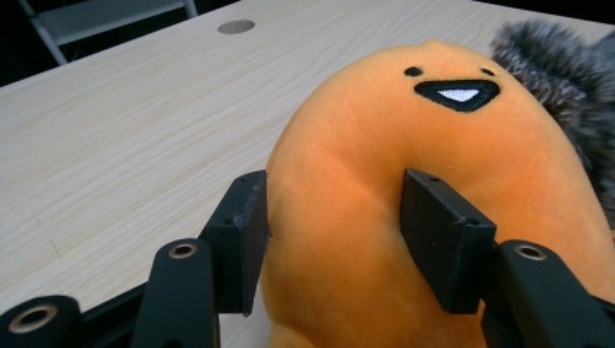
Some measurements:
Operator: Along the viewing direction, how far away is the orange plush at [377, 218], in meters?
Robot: 0.100 m
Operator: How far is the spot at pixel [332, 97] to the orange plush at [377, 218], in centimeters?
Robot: 4.5 cm
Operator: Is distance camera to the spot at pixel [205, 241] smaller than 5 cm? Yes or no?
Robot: no
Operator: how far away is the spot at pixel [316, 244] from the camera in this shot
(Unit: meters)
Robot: 0.096 m
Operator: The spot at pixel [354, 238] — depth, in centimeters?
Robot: 9.6 cm
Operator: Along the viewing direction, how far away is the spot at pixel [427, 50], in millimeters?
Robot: 123 mm
